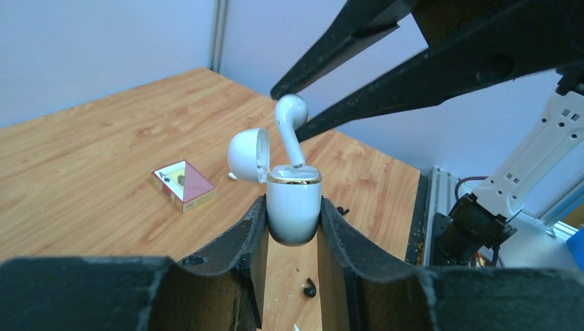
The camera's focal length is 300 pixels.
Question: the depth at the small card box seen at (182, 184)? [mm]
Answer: 489

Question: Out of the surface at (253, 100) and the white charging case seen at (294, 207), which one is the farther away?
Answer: surface at (253, 100)

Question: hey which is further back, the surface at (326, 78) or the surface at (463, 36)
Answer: surface at (326, 78)

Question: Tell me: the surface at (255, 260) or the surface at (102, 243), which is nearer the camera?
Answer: surface at (255, 260)

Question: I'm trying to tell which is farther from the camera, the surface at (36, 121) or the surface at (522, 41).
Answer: surface at (36, 121)

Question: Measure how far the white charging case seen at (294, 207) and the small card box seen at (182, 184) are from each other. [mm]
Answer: 421

